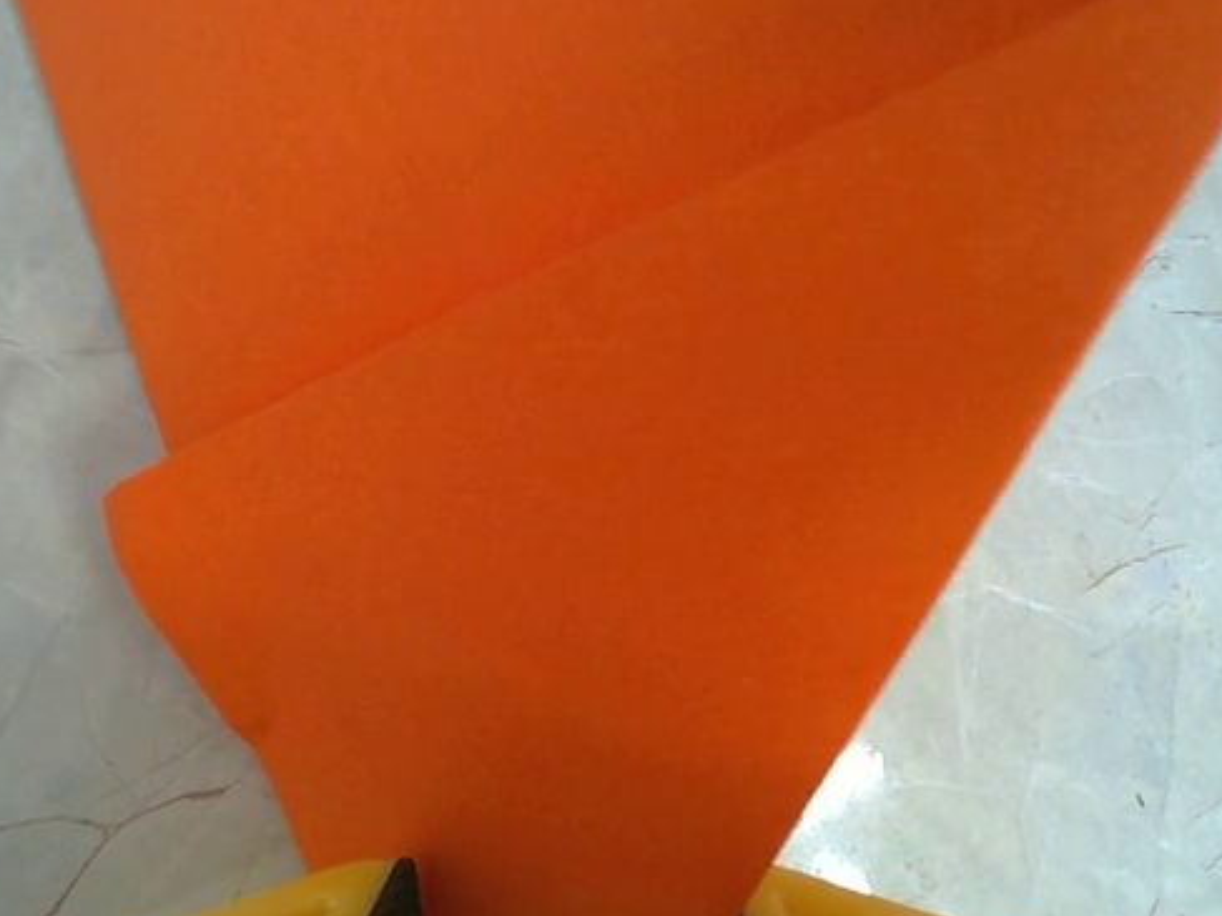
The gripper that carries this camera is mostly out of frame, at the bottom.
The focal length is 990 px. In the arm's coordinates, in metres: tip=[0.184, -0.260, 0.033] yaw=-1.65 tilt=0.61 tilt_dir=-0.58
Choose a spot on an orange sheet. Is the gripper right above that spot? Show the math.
Orange sheet: at (548, 636)
Spot straight below the gripper: (556, 913)
Offset right in the picture ≈ -0.004 m
Offset up in the picture ≈ 0.026 m
Picture right, in the arm's axes = (cos(yaw), sin(yaw)) = (cos(-1.65), sin(-1.65)) = (-0.079, -0.997)
Picture up, in the arm's axes = (-sin(yaw), cos(yaw)) = (0.997, -0.079)
Move = offset right * picture right + offset up * picture up = -0.004 * (-0.079, -0.997) + 0.026 * (0.997, -0.079) = (0.026, 0.002) m
Target = tip + move = (0.184, -0.260) + (0.026, 0.002) = (0.210, -0.258) m
Distance to move = sqrt(0.026^2 + 0.002^2) = 0.026 m
Lined up (within 0.02 m)? 0.026 >= 0.02, so no
